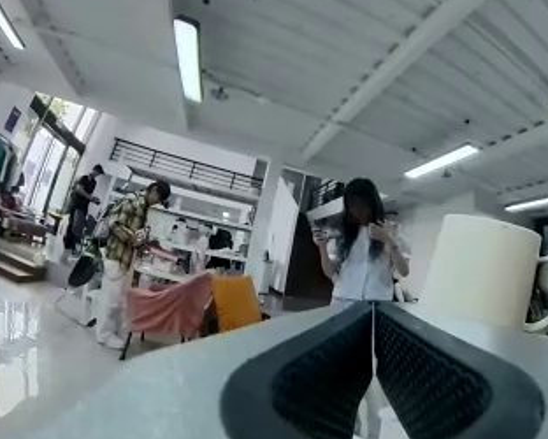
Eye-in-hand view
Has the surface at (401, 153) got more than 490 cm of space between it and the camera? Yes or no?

no

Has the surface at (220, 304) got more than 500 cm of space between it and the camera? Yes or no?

no

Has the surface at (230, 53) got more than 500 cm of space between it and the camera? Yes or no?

no

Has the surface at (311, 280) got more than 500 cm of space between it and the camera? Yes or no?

yes

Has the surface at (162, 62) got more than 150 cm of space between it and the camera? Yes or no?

yes

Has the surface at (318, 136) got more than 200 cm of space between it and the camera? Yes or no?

yes

